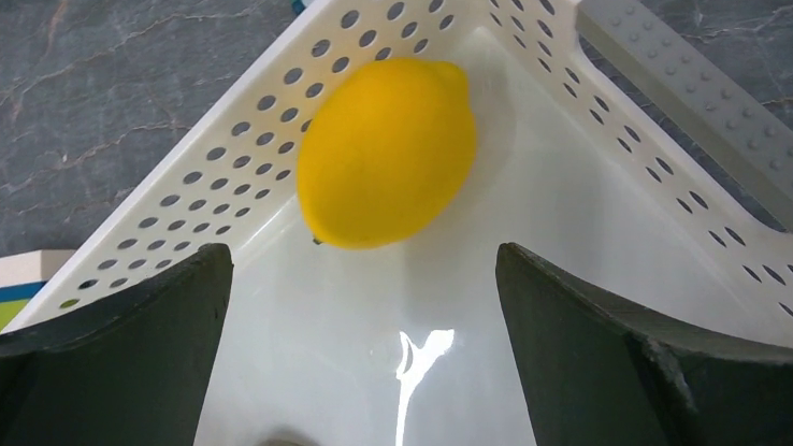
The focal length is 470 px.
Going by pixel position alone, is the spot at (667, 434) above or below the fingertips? below
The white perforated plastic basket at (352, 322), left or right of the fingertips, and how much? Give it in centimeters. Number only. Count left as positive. +0.6
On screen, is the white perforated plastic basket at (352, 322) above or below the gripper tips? below
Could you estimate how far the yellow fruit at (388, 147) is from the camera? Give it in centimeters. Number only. 17.0
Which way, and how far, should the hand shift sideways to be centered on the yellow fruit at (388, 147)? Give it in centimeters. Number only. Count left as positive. -0.9
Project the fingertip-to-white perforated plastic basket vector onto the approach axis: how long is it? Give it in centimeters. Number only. 1.6
